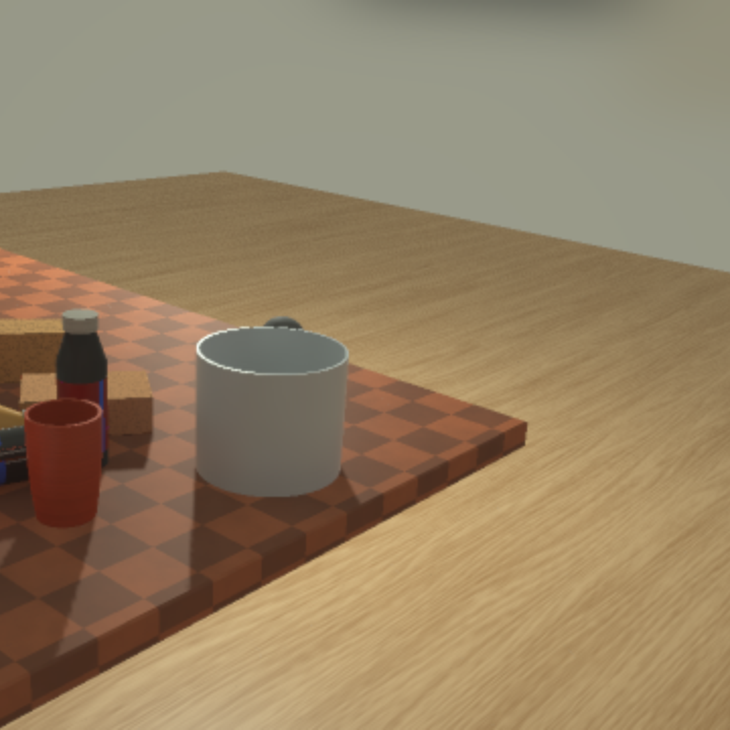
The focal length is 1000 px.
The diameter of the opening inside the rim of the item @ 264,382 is 13 centimeters.
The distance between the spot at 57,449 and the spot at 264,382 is 17 centimeters.
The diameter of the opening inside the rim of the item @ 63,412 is 5 centimeters.
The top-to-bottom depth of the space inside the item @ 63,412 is 8 centimeters.
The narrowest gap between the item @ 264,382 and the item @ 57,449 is 10 centimeters.
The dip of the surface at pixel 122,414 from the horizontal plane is 90 deg.
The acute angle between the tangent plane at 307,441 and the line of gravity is 1 deg.
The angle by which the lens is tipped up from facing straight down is 71 deg.
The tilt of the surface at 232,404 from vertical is 0 deg.
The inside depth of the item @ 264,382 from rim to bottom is 10 centimeters.
